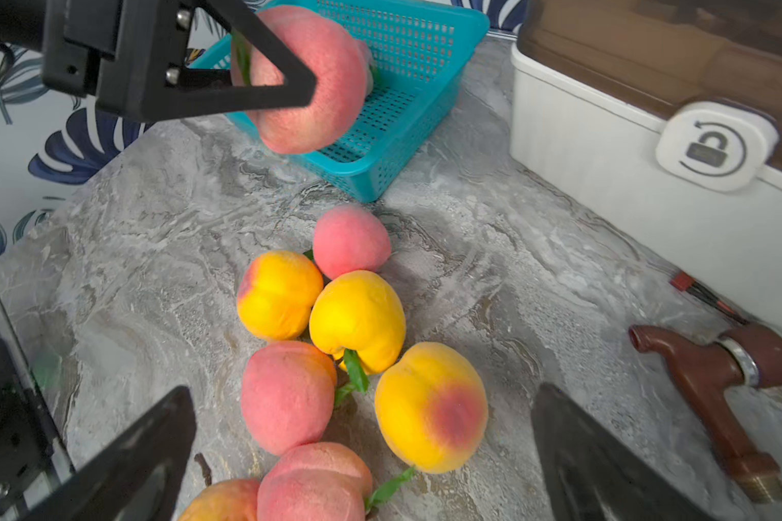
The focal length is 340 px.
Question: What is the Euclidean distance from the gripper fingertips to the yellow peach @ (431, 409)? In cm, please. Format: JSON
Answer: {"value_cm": 15.3}

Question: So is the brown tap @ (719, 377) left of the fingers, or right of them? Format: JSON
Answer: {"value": "right"}

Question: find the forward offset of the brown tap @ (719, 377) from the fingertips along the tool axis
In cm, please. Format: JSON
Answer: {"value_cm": 10.5}

